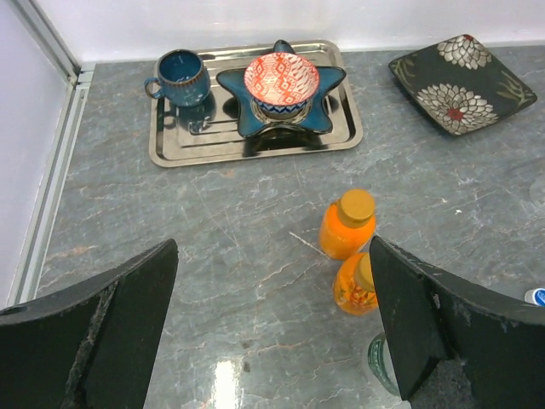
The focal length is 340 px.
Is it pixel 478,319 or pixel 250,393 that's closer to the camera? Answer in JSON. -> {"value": "pixel 478,319"}
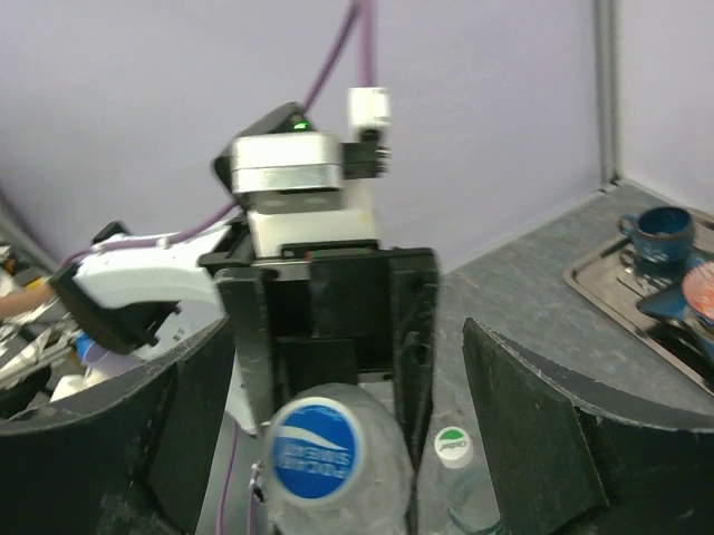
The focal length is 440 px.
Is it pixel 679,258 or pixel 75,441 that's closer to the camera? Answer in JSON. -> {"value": "pixel 75,441"}
